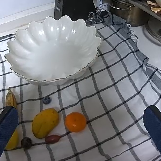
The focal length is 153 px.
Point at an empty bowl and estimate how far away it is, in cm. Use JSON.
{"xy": [53, 50], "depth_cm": 50.0}
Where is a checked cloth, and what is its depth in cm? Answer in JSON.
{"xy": [103, 89], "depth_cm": 39.9}
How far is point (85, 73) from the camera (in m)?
0.438
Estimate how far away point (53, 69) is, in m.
0.445
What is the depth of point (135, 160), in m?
0.262
